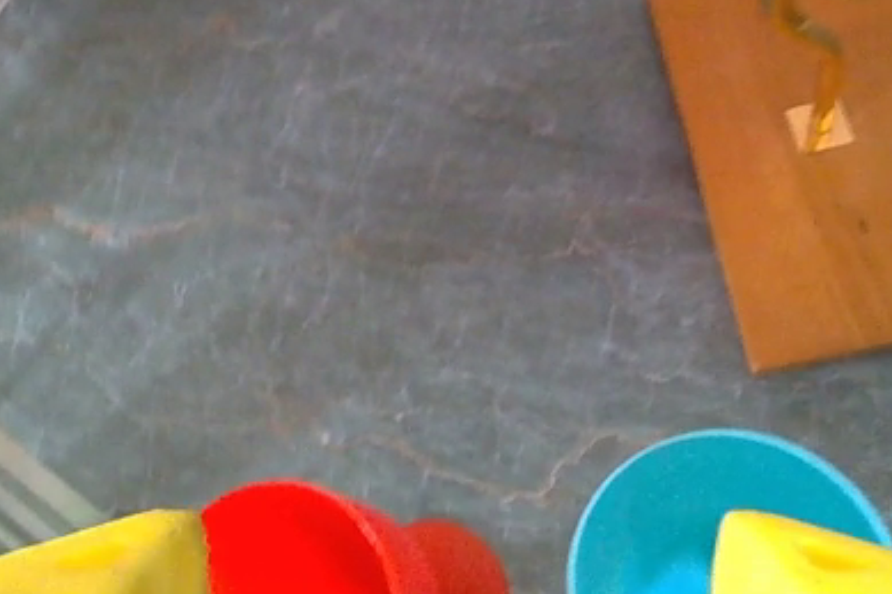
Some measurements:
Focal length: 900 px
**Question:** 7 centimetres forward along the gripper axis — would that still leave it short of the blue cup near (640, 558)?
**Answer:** Yep

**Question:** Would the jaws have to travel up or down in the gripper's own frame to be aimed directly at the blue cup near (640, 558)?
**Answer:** Down

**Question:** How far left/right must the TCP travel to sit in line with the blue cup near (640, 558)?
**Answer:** Right 6.1 centimetres

